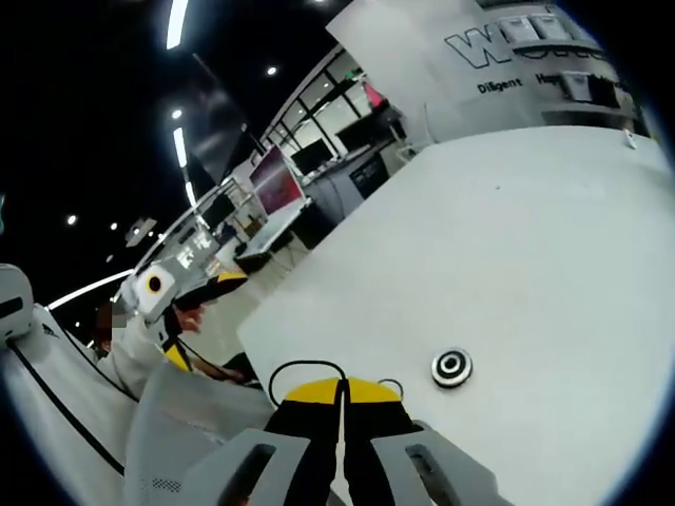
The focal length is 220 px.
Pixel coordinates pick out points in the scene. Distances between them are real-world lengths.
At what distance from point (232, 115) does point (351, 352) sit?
62.6 centimetres

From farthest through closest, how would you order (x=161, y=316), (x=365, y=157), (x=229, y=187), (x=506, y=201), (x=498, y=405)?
(x=229, y=187)
(x=365, y=157)
(x=506, y=201)
(x=161, y=316)
(x=498, y=405)

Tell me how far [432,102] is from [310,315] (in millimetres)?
2272

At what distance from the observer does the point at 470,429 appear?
5.32 inches

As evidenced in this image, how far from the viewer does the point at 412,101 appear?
1697 mm

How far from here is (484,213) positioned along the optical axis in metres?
0.349

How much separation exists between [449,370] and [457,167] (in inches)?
24.89

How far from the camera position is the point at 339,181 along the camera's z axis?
2.114 metres

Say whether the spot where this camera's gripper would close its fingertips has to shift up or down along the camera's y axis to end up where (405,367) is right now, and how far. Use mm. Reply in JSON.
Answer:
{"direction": "down", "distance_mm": 53}

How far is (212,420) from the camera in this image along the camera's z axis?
0.682 feet

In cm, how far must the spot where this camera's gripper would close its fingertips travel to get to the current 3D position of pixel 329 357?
19.7

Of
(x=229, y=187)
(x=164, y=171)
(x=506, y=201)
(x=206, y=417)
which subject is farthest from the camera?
(x=229, y=187)

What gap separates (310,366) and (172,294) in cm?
24.2

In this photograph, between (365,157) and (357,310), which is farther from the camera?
(365,157)

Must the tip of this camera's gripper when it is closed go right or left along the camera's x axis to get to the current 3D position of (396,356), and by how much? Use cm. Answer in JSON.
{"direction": "right", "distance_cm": 6.4}

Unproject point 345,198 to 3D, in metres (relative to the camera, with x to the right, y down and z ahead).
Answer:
(0.052, -0.714, 2.217)

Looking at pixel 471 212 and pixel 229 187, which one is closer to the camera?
pixel 471 212

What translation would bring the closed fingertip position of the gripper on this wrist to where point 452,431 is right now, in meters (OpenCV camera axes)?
(0.099, 0.089, 0.019)

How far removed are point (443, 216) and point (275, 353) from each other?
1.415 feet

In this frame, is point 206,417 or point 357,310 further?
point 357,310

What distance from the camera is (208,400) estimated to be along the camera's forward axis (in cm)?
23.6

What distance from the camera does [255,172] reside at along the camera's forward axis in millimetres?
822

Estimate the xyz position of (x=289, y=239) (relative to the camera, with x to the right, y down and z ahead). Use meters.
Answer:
(-0.862, -0.480, 3.703)

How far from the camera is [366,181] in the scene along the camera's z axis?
211.6 cm

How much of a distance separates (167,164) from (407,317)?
4.116 m

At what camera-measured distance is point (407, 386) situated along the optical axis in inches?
8.33

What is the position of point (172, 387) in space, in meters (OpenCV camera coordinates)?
(-0.229, 0.163, 0.207)
